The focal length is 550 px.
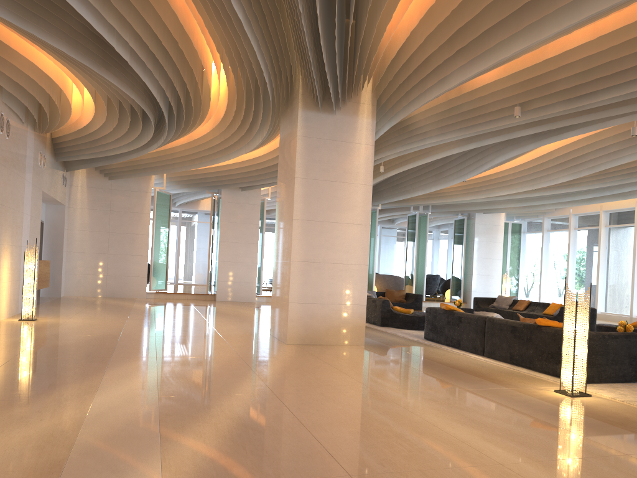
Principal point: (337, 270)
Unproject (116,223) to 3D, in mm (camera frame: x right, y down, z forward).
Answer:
(-6677, -1419, 16622)

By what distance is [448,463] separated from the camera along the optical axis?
3.36 m

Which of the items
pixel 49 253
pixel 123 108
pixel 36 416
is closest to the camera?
pixel 36 416

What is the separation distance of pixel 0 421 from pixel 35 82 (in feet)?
23.8

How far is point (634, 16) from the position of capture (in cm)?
581

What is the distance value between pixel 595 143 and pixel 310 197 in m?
6.11

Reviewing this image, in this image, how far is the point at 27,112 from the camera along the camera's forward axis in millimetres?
10547

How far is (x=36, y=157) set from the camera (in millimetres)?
11561

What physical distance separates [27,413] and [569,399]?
185 inches

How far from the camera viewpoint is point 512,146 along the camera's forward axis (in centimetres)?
1045

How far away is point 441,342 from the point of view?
9.02m

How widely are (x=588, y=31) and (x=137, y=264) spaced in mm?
14044

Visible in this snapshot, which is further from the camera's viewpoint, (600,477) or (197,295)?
(197,295)

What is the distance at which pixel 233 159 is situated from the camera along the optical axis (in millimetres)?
14964

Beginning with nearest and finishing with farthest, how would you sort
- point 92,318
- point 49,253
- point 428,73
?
point 428,73 → point 92,318 → point 49,253

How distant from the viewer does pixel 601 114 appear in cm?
786

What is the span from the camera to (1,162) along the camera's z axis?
8988 millimetres

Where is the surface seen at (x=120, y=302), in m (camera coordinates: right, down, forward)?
(-5.77, 0.85, 14.70)

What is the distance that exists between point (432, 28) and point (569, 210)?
14.8 meters

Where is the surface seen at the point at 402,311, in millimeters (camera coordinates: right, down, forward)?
(1368, 852, 11576)

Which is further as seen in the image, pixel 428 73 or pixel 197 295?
pixel 197 295

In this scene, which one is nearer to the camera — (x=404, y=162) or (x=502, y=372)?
(x=502, y=372)

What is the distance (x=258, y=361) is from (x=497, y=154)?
6.95 metres
